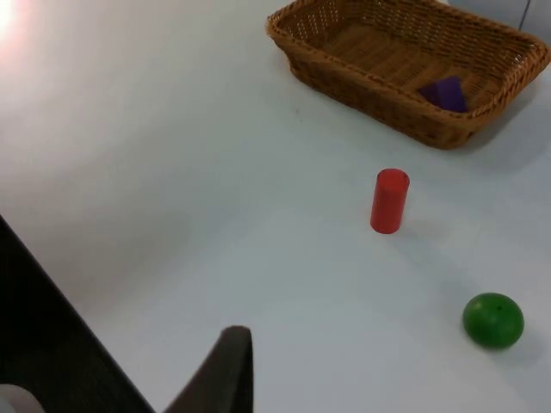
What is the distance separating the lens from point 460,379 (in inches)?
16.00

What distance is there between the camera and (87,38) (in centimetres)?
76.1

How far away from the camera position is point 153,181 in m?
0.56

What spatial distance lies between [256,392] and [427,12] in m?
0.52

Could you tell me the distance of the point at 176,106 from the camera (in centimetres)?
64.9

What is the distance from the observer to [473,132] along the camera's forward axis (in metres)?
0.55

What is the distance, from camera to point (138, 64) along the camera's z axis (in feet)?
2.34

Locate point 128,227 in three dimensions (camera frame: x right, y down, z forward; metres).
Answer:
(-0.144, 0.006, 0.519)

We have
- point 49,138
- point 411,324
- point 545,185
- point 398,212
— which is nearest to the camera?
point 411,324

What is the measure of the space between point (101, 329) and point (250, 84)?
0.37 m

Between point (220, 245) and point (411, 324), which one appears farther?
point (220, 245)

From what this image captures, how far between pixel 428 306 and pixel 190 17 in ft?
1.88

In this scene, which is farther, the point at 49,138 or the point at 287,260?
the point at 49,138

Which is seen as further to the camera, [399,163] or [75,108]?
[75,108]

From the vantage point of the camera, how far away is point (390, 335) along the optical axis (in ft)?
1.42

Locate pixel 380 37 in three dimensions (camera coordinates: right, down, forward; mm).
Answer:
(145, -254, 727)

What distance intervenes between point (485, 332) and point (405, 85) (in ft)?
1.17

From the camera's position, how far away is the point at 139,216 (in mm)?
529

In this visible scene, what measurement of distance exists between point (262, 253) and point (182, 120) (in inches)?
8.90

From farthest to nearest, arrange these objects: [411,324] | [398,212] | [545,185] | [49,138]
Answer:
1. [49,138]
2. [545,185]
3. [398,212]
4. [411,324]

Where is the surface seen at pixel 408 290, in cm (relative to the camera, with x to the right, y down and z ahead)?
(11.7, 6.0, 46.1)

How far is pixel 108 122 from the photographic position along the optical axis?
2.071ft

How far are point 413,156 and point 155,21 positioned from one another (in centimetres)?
45.5
